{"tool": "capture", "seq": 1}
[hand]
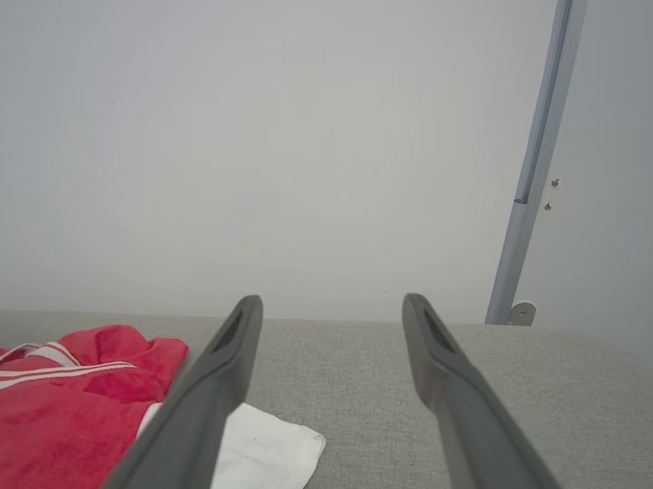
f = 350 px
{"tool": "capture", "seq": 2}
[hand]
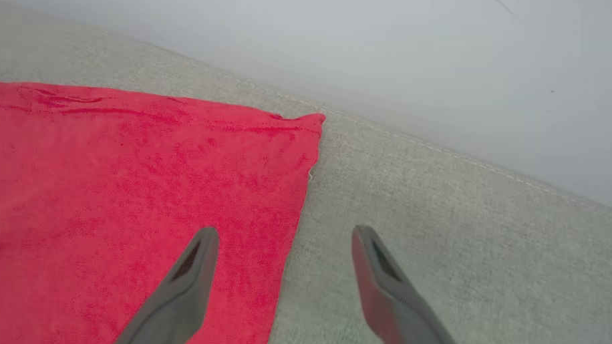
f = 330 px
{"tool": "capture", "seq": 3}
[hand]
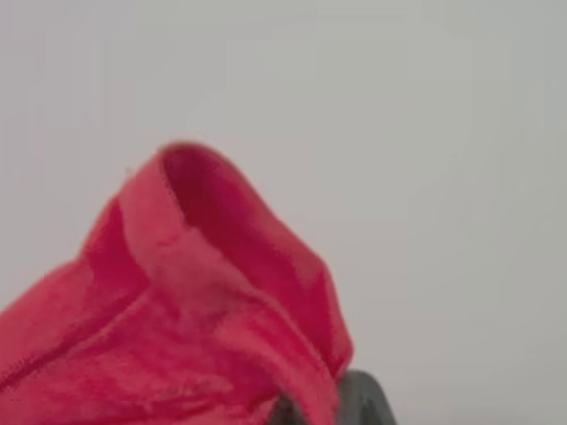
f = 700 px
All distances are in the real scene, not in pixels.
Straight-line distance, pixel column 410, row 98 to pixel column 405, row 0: 2.9 cm.
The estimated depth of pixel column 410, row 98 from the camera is 22.1 cm.
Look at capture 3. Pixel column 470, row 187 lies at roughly 23.5 cm from the camera.
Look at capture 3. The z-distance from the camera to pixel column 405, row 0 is 20.9 cm.
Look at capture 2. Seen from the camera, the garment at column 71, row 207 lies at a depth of 22.3 cm.
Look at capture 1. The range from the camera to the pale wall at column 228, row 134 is 47.0 cm.
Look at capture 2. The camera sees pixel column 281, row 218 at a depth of 23.2 cm.
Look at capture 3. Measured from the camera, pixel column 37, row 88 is 24.6 cm away.
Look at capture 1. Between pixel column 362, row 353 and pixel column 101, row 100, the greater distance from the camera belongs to pixel column 101, row 100.
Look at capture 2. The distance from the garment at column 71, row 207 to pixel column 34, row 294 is 6.2 cm.
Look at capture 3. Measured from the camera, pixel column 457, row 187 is 23.6 cm away.
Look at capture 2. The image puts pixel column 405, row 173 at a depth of 24.7 cm.
